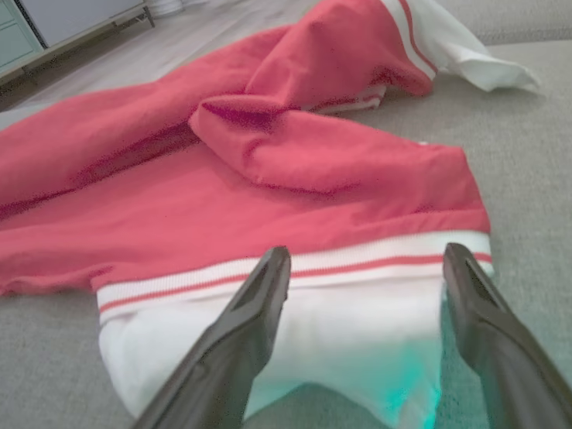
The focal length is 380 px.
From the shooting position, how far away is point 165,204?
0.223 meters

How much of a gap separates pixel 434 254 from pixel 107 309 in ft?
0.420

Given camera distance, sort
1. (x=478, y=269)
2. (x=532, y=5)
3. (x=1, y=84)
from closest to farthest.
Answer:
1. (x=478, y=269)
2. (x=532, y=5)
3. (x=1, y=84)

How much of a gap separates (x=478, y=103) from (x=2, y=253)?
0.274m

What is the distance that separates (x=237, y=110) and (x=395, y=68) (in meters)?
0.097

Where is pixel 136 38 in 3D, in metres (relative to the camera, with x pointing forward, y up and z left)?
(2.739, 1.149, 0.956)

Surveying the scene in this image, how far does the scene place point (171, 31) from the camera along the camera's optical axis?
2682mm

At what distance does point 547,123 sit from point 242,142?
0.552 ft

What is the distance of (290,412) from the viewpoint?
0.428ft

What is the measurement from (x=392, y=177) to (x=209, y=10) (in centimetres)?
325.8

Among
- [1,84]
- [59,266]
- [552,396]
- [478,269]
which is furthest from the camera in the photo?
[1,84]

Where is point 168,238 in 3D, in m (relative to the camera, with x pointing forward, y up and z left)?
(0.197, -0.012, 0.055)

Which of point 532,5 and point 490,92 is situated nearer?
point 490,92

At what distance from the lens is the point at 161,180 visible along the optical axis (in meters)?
0.242

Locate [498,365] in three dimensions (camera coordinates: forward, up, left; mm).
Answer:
(65, -29, -40)

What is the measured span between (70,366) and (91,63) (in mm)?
2630

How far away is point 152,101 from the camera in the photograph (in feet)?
0.819

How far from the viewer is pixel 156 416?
0.065 m

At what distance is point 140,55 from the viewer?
7.645 feet

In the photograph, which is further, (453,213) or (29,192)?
(29,192)

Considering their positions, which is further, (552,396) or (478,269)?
(478,269)

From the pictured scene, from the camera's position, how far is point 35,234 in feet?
0.735

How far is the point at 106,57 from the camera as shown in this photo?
2.473 m
